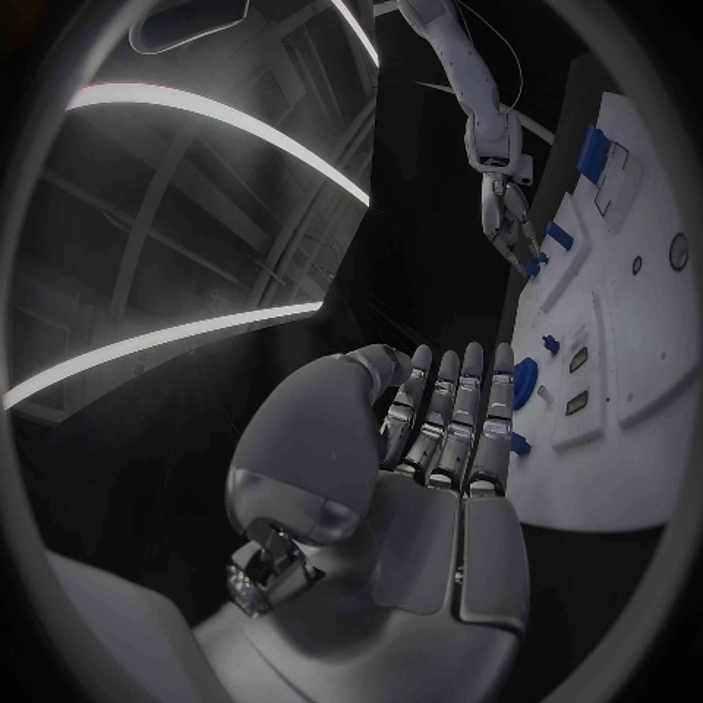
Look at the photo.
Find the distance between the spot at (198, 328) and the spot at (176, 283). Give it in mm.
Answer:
~837 mm
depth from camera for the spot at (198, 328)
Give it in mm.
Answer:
~1248 mm
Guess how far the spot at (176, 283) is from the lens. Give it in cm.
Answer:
~154.5 cm
